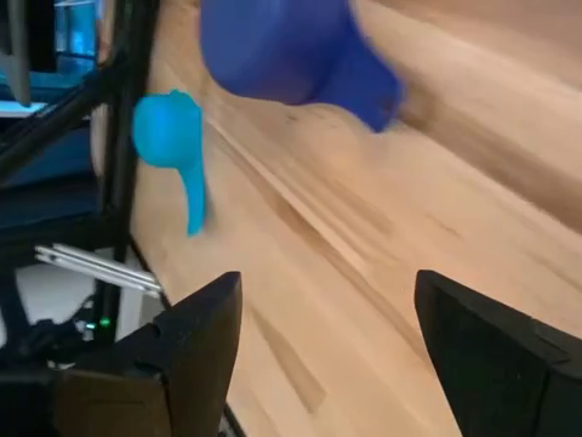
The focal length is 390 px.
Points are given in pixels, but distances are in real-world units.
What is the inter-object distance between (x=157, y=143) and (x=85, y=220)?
223 millimetres

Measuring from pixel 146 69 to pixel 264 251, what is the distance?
254 millimetres

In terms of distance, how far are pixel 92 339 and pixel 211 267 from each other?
402 mm

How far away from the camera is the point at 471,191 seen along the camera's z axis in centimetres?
17.5

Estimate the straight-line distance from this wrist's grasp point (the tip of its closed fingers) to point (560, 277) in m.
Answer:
0.10

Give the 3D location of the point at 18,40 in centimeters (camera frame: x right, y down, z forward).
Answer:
(-44.8, -29.2, 65.0)

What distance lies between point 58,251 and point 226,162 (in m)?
0.29

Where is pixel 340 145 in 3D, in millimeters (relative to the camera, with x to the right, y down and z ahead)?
(29, -43, 230)

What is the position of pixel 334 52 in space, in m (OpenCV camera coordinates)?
(0.023, -0.088, 0.210)

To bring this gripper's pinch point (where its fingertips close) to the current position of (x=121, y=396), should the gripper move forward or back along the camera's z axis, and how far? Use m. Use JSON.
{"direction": "back", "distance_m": 0.063}

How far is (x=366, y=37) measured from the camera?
0.21 metres

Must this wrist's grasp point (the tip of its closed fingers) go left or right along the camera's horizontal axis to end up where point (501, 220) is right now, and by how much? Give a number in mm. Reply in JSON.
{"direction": "right", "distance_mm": 78}

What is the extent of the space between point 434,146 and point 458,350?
0.408ft

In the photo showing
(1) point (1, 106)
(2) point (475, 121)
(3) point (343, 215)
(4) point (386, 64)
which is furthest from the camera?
(1) point (1, 106)

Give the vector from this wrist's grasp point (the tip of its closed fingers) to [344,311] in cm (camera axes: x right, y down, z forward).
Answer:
(2.2, 3.9, 13.6)

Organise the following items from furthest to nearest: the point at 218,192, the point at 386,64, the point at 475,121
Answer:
the point at 218,192 > the point at 386,64 > the point at 475,121

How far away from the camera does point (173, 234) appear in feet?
1.40

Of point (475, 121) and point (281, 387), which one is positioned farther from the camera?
point (281, 387)

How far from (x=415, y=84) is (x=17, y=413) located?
19.3 cm

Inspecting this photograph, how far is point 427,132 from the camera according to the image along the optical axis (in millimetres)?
187

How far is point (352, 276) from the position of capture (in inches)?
9.31

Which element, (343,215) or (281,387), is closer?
(343,215)

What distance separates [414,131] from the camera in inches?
7.59

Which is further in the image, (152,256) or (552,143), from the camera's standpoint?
(152,256)

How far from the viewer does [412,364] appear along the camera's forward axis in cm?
21.1

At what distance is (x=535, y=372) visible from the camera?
6.0 centimetres

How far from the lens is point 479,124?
6.61 inches
